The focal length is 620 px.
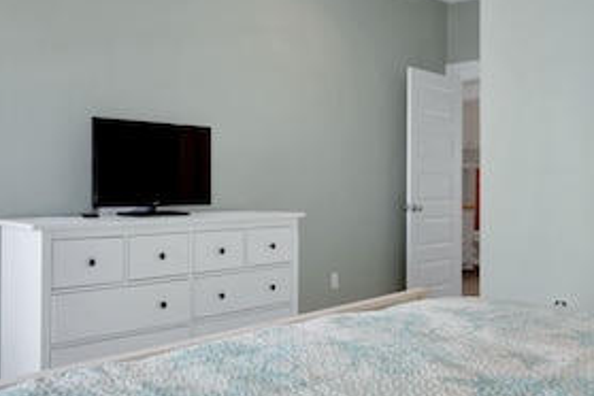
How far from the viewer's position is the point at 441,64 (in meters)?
5.51

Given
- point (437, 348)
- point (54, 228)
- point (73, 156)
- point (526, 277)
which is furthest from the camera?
point (526, 277)

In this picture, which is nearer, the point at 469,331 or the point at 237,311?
the point at 469,331

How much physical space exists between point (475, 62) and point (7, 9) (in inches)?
152

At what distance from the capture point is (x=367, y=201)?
482 centimetres

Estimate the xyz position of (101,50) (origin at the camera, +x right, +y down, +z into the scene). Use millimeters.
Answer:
(-1026, -768, 3154)

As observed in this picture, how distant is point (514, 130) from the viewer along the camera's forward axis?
3831 millimetres

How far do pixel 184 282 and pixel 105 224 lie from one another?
20.3 inches

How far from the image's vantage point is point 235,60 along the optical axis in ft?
12.6

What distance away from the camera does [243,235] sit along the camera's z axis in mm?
3234

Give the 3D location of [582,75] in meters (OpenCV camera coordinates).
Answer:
(1.53, -0.66, 3.56)

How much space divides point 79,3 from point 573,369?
2.75 metres

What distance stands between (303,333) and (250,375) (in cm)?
37

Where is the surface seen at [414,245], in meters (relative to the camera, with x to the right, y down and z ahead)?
(0.89, 0.38, 4.98)

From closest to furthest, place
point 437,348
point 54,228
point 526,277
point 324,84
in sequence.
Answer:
point 437,348
point 54,228
point 526,277
point 324,84

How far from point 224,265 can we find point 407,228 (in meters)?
2.21

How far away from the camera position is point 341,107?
4605mm

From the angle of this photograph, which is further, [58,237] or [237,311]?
[237,311]

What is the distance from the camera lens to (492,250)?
391 cm

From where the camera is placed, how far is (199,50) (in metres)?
3.63

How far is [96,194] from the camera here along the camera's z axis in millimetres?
2942

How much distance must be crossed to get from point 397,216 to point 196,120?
6.93ft

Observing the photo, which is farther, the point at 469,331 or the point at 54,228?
the point at 54,228
